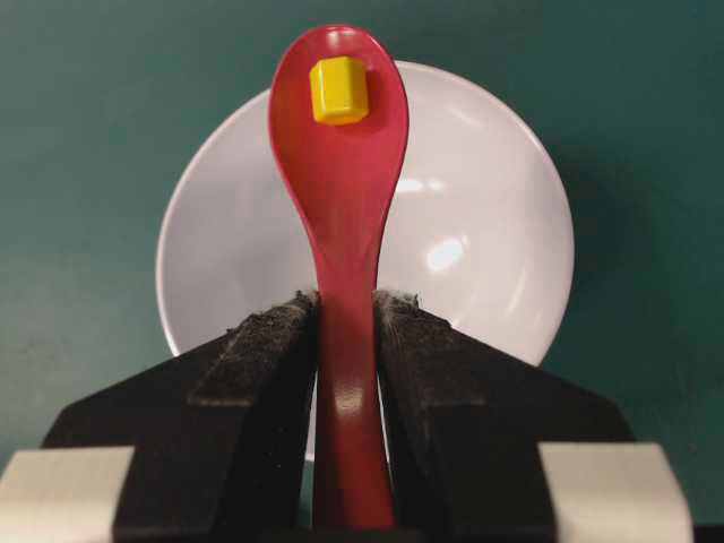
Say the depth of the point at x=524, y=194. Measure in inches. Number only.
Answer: 10.7
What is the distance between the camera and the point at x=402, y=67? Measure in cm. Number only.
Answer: 27.8
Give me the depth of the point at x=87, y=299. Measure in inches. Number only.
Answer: 13.8
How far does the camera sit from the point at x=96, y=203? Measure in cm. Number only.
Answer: 36.4
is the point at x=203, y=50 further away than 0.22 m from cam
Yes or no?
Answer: yes
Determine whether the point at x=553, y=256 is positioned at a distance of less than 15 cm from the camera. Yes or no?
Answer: no
